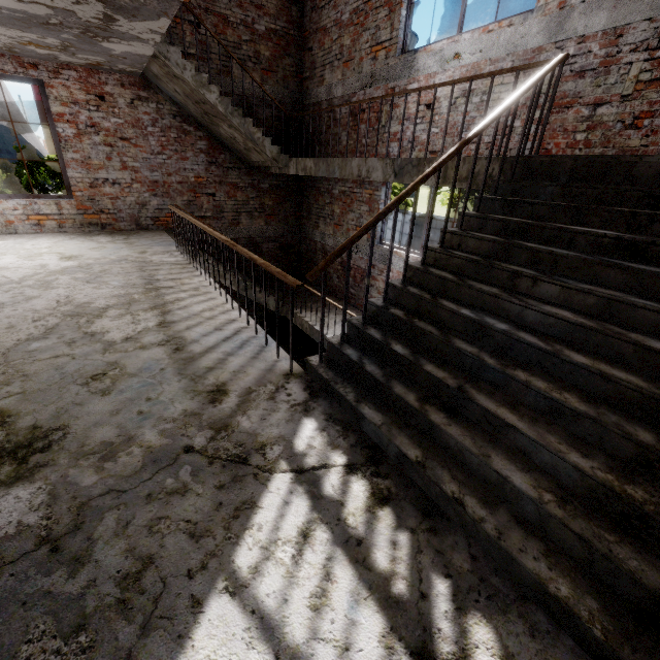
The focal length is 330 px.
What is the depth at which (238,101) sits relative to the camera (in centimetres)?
832

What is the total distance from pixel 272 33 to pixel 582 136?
7817 mm

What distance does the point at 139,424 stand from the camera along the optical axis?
7.12 feet

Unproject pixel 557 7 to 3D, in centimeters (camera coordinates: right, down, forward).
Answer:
(281, -399, 408)

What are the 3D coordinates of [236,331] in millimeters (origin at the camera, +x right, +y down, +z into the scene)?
(-982, 16, 3471)

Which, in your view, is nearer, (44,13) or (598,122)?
(598,122)

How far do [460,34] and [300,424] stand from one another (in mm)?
6547

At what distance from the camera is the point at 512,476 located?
5.20 ft

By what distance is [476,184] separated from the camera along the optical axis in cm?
372

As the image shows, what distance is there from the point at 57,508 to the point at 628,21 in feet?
21.5

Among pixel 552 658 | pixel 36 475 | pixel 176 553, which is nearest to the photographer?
pixel 552 658

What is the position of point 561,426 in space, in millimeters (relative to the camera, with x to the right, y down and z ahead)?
(1207, 503, 1721)

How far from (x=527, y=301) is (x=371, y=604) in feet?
6.27

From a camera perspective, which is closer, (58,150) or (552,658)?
(552,658)

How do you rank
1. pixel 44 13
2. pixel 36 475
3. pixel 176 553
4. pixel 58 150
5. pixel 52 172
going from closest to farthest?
pixel 176 553 < pixel 36 475 < pixel 44 13 < pixel 58 150 < pixel 52 172

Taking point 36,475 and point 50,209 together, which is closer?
point 36,475

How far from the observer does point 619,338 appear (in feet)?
5.78

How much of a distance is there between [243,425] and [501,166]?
309cm

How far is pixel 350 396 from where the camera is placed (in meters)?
2.33

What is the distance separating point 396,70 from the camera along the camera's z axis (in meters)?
6.29

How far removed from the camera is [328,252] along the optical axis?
9.48 metres

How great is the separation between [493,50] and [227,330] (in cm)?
550

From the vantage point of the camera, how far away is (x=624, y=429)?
150cm
